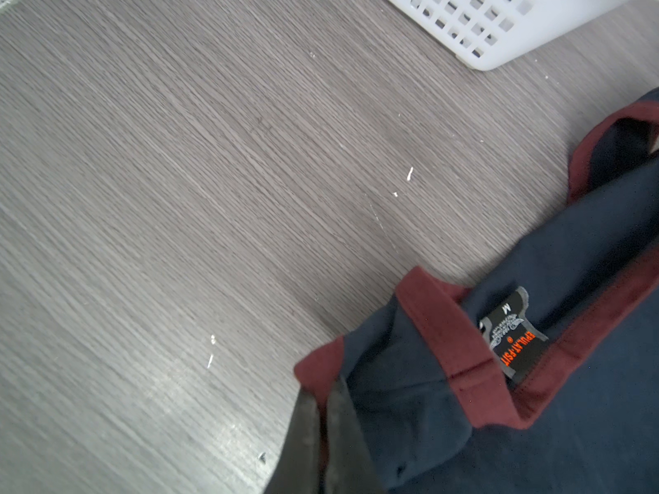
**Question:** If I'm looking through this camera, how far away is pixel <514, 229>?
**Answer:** About 20.4 centimeters from the camera.

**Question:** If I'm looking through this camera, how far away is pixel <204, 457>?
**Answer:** About 14.7 centimeters from the camera.

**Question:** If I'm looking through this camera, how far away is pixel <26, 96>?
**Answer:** About 14.7 centimeters from the camera.

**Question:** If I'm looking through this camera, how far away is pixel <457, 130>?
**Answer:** About 20.4 centimeters from the camera.

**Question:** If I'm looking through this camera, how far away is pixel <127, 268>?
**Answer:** About 14.8 centimeters from the camera.

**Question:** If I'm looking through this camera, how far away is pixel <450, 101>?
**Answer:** About 20.6 centimeters from the camera.

